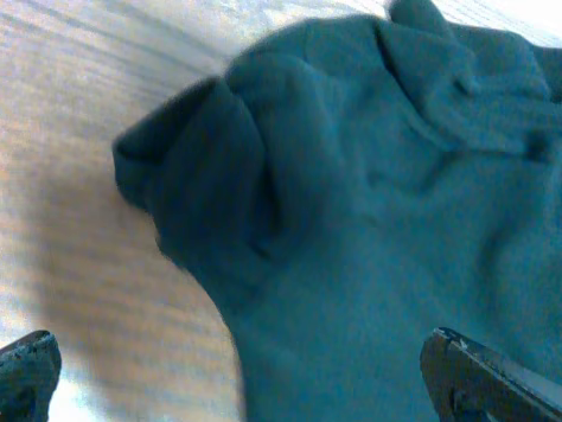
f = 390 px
| sideways offset of the dark cloth at [372, 179] from fingertips | Right 0.079 m. |
| forward distance from fingertips along the tool axis to the dark cloth at [372, 179] | 0.145 m. |
